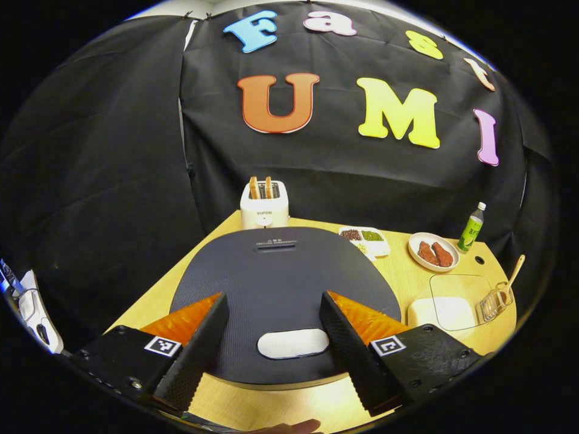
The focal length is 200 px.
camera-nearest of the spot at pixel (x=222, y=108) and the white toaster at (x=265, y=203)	the white toaster at (x=265, y=203)
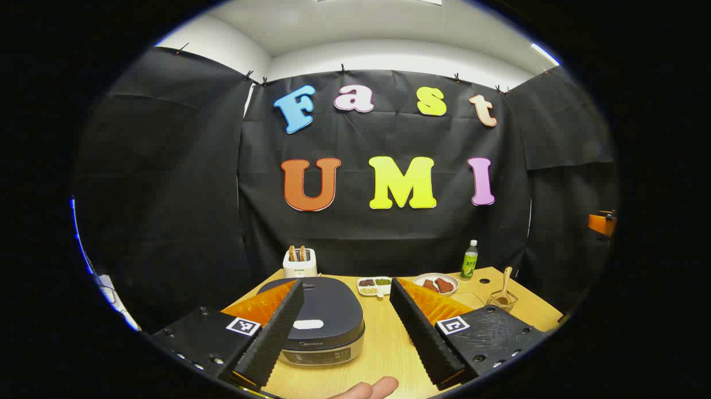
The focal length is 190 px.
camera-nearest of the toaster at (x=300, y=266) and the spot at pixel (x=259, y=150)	the toaster at (x=300, y=266)
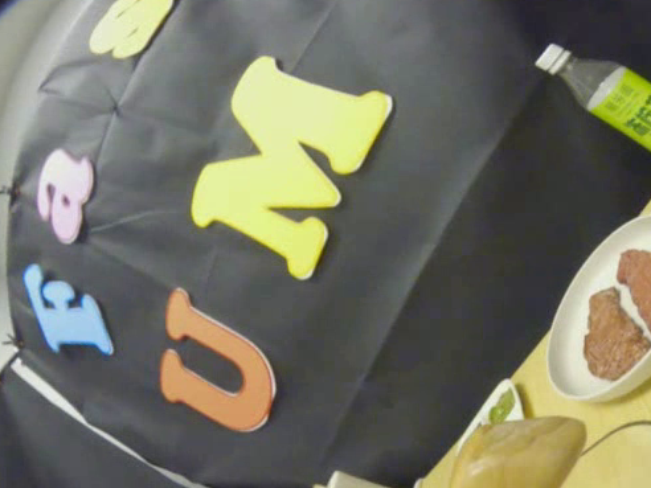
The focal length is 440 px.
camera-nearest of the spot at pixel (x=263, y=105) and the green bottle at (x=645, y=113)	the green bottle at (x=645, y=113)
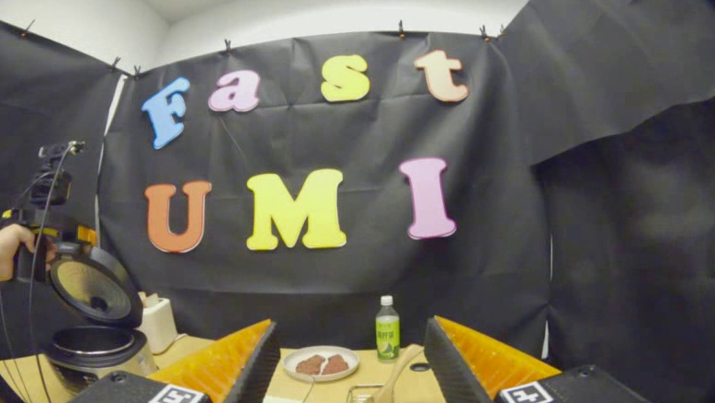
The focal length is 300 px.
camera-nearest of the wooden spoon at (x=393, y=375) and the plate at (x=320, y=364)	the wooden spoon
